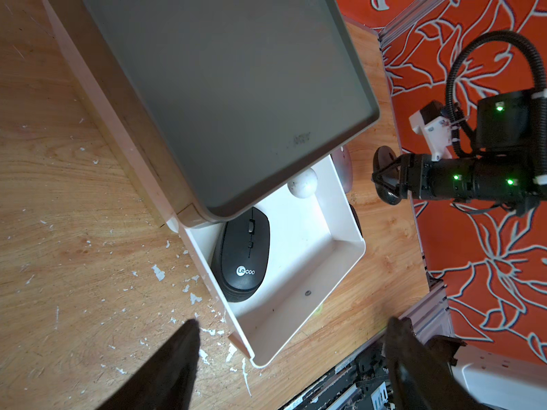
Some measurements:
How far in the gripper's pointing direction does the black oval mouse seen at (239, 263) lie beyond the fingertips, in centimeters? roughly 12.5 centimeters
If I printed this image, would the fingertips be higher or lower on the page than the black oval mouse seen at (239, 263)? lower
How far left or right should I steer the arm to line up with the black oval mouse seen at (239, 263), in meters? 0.055 meters to the left
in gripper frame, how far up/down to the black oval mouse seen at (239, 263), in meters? 0.077 meters down
